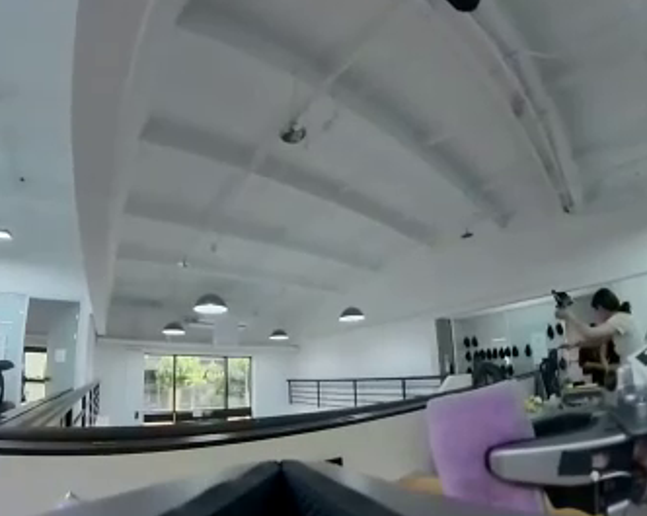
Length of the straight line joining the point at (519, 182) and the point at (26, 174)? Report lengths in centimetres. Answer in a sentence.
I get 648 cm.
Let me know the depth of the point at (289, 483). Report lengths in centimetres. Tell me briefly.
Around 8 cm.
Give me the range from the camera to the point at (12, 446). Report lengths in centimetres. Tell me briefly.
26 cm or so.
